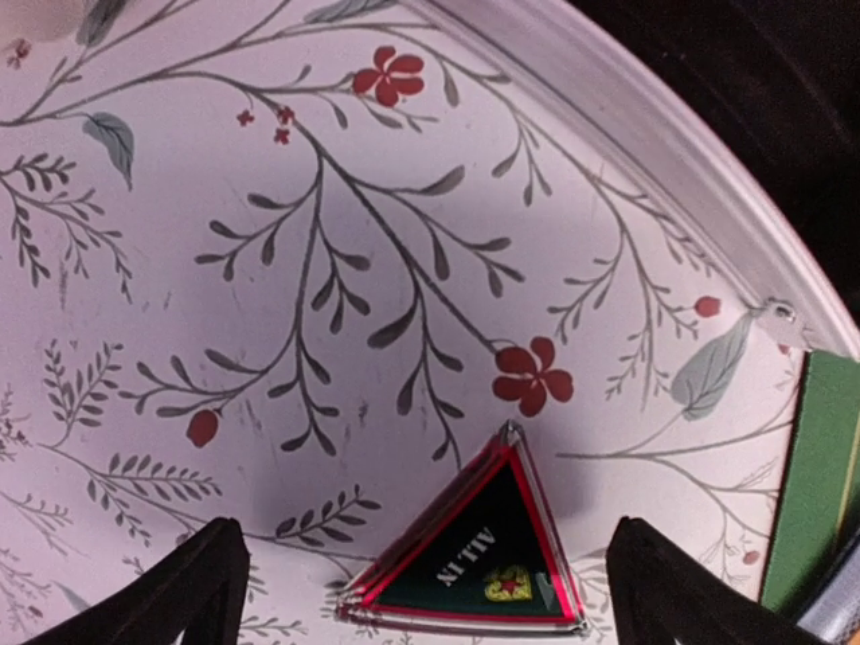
Question: The triangular marker at (x=479, y=565) sits on which side of the fingers, left or right?
Answer: Right.

Question: Measure how far the triangular marker at (x=479, y=565) sits above or below the gripper's centerline in the wrist view. Report lengths in metres.
Answer: Down by 0.011 m.

